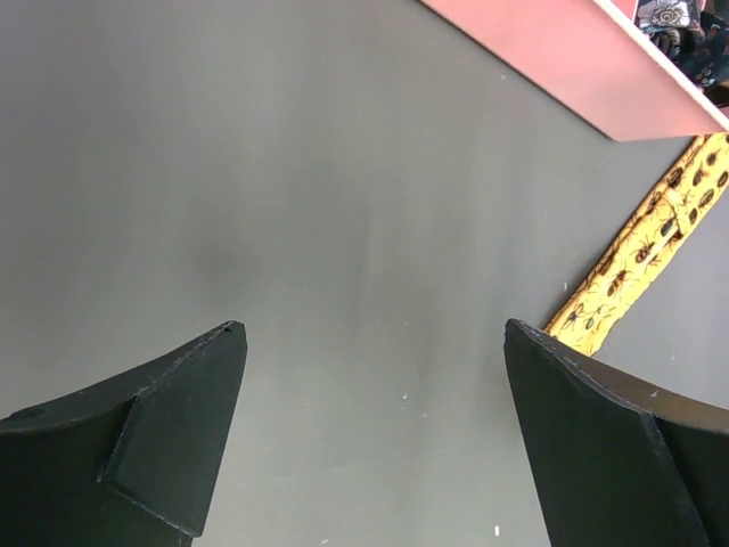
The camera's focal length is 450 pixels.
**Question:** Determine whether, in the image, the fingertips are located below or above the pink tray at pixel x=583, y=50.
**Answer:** The fingertips appear below the pink tray at pixel x=583, y=50 in the image.

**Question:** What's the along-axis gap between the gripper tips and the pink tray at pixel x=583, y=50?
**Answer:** 0.172 meters or so.

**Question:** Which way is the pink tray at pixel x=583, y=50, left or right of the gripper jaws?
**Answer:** I'd say right.

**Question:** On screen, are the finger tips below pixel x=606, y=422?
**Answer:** No.

